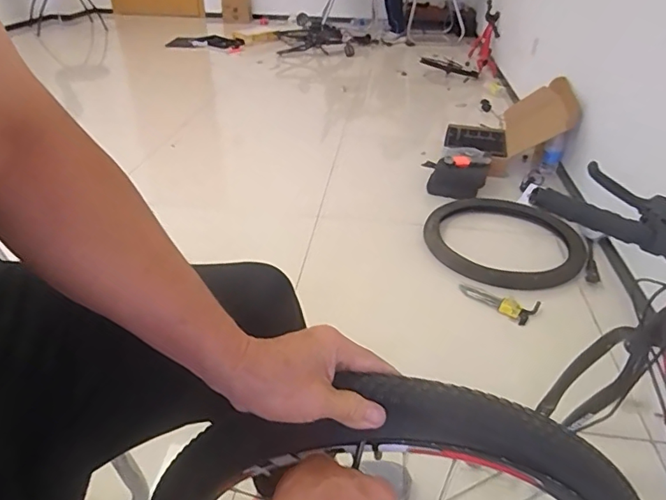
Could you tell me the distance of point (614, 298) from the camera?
4.441ft

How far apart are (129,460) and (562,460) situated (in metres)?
0.612

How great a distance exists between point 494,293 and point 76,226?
1236mm

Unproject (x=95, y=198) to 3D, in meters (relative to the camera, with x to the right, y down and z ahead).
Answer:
(-0.166, -0.036, 0.351)

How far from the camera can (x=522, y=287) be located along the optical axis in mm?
1418

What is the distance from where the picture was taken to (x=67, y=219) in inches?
13.39

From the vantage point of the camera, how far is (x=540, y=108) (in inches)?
81.22

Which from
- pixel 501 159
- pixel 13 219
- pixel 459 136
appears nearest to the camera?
pixel 13 219

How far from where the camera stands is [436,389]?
0.414 m

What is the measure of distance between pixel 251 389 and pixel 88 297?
138mm

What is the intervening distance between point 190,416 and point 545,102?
2.001m

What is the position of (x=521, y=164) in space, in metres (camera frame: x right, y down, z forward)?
(0.813, -0.366, 2.179)

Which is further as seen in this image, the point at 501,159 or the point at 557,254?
the point at 501,159

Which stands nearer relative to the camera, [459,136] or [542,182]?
[542,182]

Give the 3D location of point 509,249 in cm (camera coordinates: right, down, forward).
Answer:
(56.1, -0.1, 160.3)

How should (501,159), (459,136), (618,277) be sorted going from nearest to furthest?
(618,277), (501,159), (459,136)

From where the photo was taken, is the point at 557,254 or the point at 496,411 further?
the point at 557,254

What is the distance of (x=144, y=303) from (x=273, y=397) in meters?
0.118

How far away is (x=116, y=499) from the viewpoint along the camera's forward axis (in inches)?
30.43

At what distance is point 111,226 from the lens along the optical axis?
354mm

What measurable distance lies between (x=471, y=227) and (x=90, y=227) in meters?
1.550

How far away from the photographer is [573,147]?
1.772 meters

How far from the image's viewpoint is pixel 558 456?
0.415m
